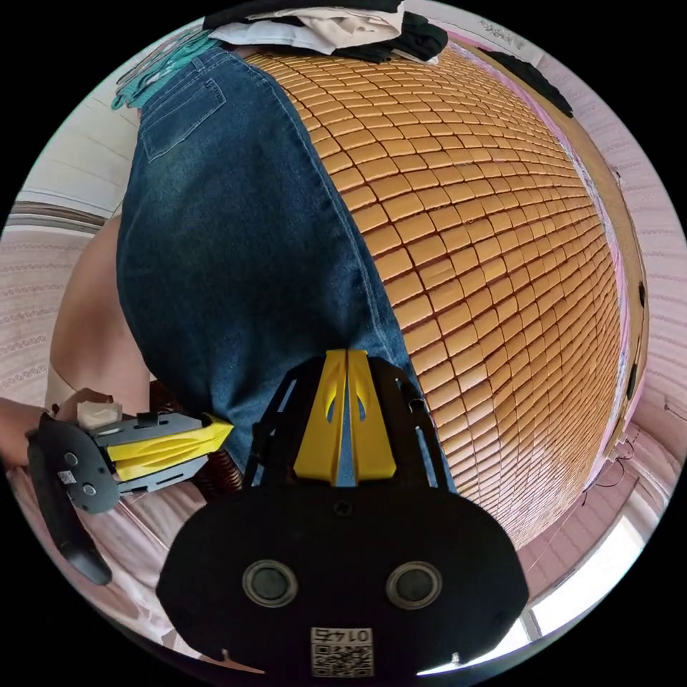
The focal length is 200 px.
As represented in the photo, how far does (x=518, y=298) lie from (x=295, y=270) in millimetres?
265

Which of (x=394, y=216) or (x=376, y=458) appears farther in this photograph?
(x=394, y=216)

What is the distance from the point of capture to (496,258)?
0.600ft

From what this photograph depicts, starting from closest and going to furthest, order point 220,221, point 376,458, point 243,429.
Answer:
point 376,458 < point 220,221 < point 243,429

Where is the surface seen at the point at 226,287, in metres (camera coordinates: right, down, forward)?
(-0.109, -0.056, 0.159)

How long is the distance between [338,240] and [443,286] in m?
0.11

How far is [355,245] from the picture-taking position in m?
0.15

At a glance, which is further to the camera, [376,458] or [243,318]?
[243,318]

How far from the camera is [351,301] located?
0.17 m

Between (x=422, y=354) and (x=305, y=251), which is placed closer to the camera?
(x=305, y=251)

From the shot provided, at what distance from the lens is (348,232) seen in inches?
6.01

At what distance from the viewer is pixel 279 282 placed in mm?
160

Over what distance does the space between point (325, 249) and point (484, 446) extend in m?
0.31

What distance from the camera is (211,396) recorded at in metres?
0.17

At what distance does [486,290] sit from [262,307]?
0.24 meters

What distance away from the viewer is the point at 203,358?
0.17 meters

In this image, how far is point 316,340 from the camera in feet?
0.55

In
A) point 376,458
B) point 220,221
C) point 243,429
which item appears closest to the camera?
point 376,458

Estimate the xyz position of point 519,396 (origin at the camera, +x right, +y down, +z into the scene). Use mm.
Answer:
(246, 67, 213)

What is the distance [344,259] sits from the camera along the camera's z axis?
0.515 ft

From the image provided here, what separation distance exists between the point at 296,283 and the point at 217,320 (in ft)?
0.27

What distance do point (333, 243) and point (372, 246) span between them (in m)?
0.04

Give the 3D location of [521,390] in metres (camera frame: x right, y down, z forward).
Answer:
(0.247, 0.058, 0.212)
